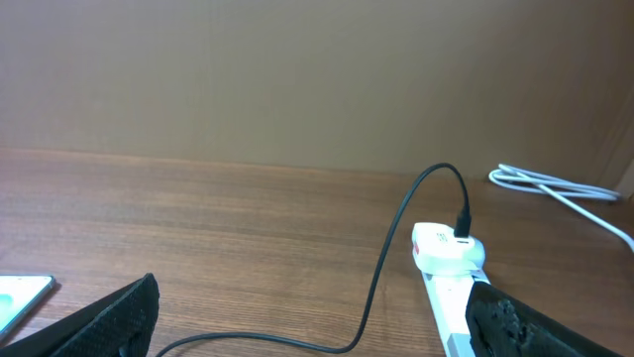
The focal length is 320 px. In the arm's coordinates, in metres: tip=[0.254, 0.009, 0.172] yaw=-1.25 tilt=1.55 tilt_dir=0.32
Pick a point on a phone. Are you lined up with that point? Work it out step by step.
Phone: at (25, 289)
Spot straight below the gripper: below the picture
Offset right in the picture ≈ -0.279 m
Offset up in the picture ≈ 0.166 m
Picture right, in the arm's axes = (cos(yaw), sin(yaw)) = (cos(-1.25), sin(-1.25)) = (0.315, -0.949)
Picture up, in the arm's axes = (-sin(yaw), cos(yaw)) = (0.949, 0.315)
Move = offset right × picture right + offset up × picture up = -0.279 × (0.315, -0.949) + 0.166 × (0.949, 0.315) = (0.070, 0.317) m
New position = tip + move = (0.254, 0.009) + (0.070, 0.317) = (0.324, 0.326) m
Distance to move = √(0.070² + 0.317²) = 0.325 m
Lined up (within 0.02 m)? 0.325 ≥ 0.02, so no
